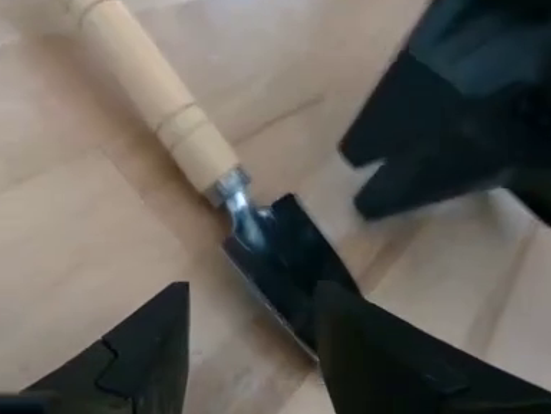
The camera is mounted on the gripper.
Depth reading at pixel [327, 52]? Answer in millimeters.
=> It's 243 mm away.
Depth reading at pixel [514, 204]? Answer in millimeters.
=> It's 259 mm away.
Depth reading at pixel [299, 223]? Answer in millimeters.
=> It's 156 mm away.
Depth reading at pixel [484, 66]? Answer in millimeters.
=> It's 141 mm away.
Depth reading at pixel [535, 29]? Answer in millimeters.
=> It's 137 mm away.
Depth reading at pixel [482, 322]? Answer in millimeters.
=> It's 193 mm away.
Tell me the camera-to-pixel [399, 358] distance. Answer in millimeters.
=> Somewhere near 70 mm.
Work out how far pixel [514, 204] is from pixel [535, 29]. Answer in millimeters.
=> Estimated: 141 mm.
